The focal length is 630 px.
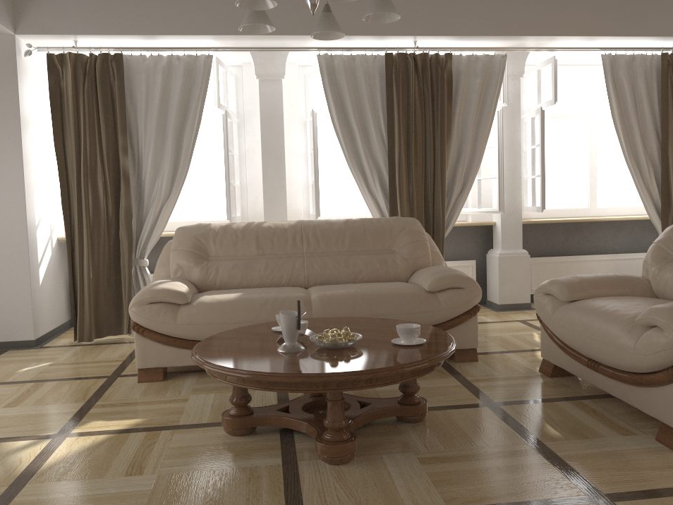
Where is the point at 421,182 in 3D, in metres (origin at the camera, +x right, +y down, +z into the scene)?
(0.70, -0.57, 5.11)

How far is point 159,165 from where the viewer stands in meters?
4.93

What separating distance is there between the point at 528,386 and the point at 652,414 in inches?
31.5

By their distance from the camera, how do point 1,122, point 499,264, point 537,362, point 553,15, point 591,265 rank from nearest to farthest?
point 537,362, point 1,122, point 553,15, point 499,264, point 591,265

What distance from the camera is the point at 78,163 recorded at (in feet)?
15.6

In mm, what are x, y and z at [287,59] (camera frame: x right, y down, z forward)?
(-426, -1677, 5430)

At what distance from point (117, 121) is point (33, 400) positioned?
2.31 meters

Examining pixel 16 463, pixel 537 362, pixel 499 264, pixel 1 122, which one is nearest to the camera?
pixel 16 463

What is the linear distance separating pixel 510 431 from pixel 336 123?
3058 millimetres

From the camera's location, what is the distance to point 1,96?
4.57 meters

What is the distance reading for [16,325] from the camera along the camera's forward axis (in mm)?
4687

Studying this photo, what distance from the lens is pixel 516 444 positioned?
8.33 ft

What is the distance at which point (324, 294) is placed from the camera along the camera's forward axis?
379cm

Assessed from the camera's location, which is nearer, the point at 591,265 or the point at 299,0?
the point at 299,0

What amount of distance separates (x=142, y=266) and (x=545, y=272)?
368 cm

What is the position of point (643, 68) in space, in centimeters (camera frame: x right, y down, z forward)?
(261, -156, 529)

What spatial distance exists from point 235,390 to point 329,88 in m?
2.97

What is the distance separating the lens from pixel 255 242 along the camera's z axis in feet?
14.0

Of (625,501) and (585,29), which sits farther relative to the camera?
(585,29)

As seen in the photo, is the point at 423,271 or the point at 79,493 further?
the point at 423,271

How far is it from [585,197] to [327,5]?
13.8 feet

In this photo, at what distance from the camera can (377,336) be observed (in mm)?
2835

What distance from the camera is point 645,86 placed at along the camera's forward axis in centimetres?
529
